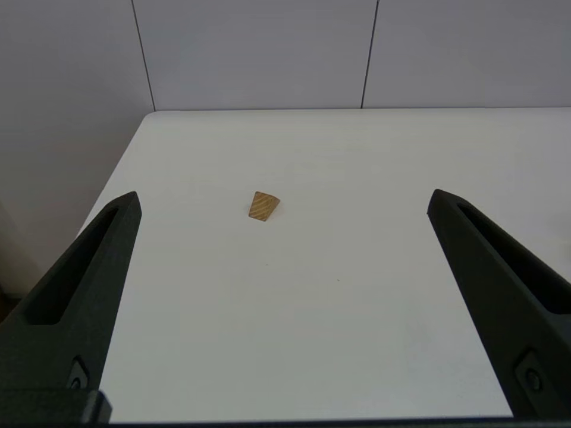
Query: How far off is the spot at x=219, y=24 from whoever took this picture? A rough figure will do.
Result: I'd estimate 637 mm.
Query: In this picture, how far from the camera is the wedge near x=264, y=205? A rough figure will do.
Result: Approximately 490 mm.
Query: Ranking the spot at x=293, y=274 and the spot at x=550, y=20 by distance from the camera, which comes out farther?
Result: The more distant is the spot at x=550, y=20.
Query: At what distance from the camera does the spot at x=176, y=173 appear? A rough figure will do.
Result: I'd estimate 567 mm.
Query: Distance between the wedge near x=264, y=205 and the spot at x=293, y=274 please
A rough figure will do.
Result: Estimated: 108 mm.
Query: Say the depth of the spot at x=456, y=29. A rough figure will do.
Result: The spot at x=456, y=29 sits about 661 mm away.
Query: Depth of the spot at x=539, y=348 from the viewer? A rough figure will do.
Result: That's 78 mm.
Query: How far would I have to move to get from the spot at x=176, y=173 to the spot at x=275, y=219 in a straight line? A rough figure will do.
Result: Approximately 180 mm.
